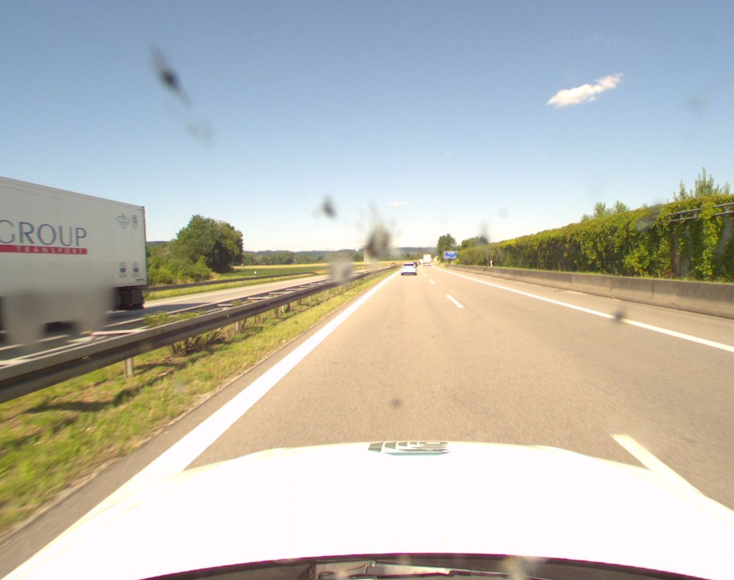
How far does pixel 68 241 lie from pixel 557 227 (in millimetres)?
27861

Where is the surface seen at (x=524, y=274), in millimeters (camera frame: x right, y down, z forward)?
(11425, -1098, 34238)

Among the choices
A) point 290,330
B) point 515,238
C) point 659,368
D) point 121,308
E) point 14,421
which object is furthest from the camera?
point 515,238

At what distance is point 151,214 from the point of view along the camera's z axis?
1926 centimetres

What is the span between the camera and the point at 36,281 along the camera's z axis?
1346 centimetres

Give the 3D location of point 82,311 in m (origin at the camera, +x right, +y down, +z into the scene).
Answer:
(-8.46, 0.58, 15.39)

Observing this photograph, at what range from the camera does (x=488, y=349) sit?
8354 mm

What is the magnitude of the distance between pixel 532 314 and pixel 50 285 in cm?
1328

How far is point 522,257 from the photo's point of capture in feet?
138

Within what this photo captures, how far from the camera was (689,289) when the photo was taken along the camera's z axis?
13.6 meters

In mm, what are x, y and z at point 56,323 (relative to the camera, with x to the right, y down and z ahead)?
(-8512, 864, 14284)

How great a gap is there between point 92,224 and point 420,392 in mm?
13783

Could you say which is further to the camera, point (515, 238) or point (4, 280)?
point (515, 238)

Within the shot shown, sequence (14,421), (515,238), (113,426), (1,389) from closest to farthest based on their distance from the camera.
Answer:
(1,389), (113,426), (14,421), (515,238)

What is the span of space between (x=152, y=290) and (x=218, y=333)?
11.3m

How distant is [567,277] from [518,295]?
17.5 ft

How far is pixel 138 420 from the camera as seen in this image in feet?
16.8

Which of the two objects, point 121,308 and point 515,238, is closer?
point 121,308

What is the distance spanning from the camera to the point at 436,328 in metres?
11.3

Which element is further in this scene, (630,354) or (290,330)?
(290,330)

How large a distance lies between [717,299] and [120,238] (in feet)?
60.5

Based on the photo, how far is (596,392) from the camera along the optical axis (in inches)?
223

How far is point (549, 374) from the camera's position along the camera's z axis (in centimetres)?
651
